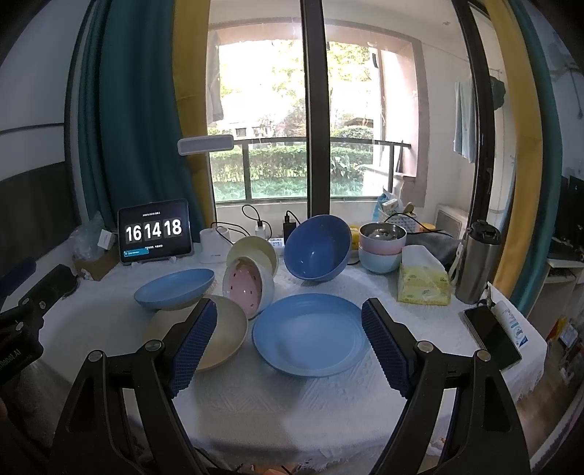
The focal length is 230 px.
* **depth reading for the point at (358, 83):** 2.03 m
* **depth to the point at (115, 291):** 0.45 m
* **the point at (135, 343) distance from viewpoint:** 0.31 m
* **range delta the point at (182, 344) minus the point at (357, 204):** -2.13 m
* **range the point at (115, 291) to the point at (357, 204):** 2.16 m
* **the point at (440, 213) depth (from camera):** 2.09 m
